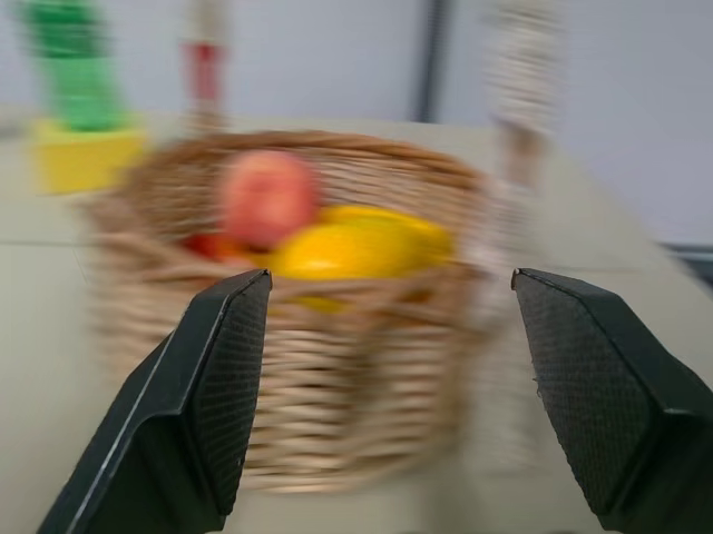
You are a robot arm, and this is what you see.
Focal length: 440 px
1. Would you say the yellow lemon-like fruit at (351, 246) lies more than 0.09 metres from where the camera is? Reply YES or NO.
YES.
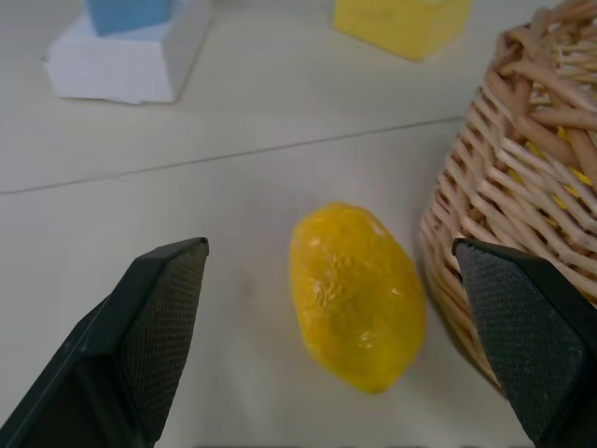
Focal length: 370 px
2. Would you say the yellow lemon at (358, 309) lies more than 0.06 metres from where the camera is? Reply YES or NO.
YES.
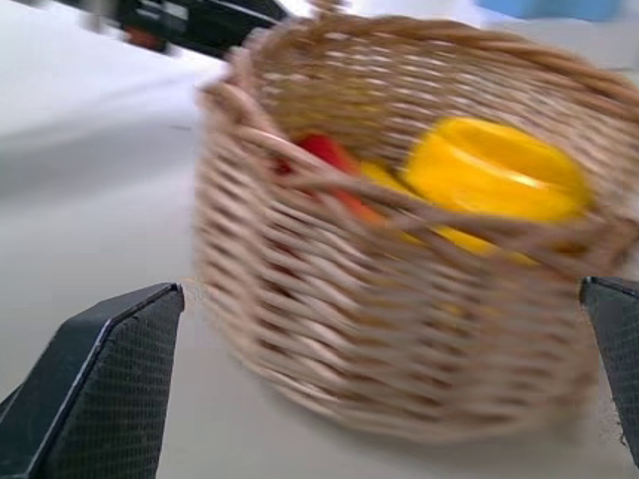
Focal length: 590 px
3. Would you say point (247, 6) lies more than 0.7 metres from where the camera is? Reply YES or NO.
NO.
